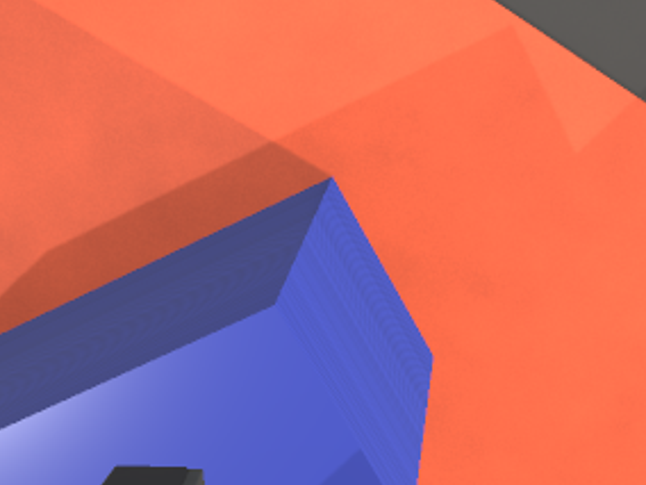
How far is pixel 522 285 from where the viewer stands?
0.286m

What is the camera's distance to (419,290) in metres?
0.290

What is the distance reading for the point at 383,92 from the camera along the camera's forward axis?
10.71 inches

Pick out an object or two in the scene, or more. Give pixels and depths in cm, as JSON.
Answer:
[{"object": "block", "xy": [139, 376], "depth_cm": 22.4}]

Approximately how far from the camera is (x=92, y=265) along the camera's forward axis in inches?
11.88
